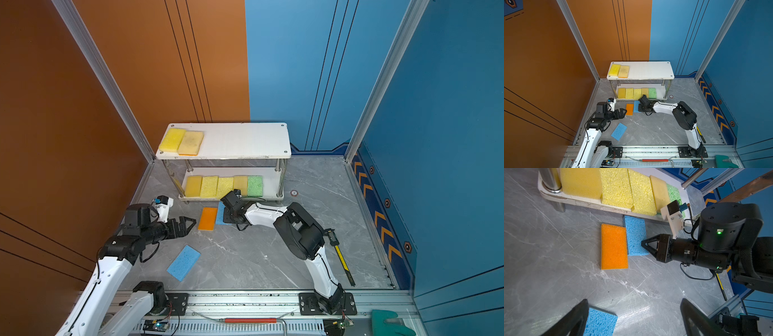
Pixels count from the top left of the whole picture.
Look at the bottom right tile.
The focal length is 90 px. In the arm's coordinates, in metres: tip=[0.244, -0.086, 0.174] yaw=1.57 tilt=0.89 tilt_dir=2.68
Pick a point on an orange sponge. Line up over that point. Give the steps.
Orange sponge: pixel (613, 246)
Spot straight below the gripper: (602, 291)
Error right in the picture ≈ 0.017 m
Error up in the picture ≈ 0.106 m
Picture right, in the arm's axes = (cos(yaw), sin(yaw)) = (cos(1.57), sin(1.57)) = (0.001, 1.000)
Picture up, in the arm's axes = (-sin(yaw), cos(yaw)) = (-1.000, 0.001)
Move = error right × picture right + error up × picture up = 0.017 × (0.001, 1.000) + 0.106 × (-1.000, 0.001) = (-0.106, 0.017) m
Target = tip + move = (0.244, -0.086) + (-0.106, 0.017) = (0.138, -0.069) m
Distance to move = √((-0.106)² + 0.017²) = 0.107 m
Already lined up (within 0.02 m)? 0.107 ≥ 0.02, so no
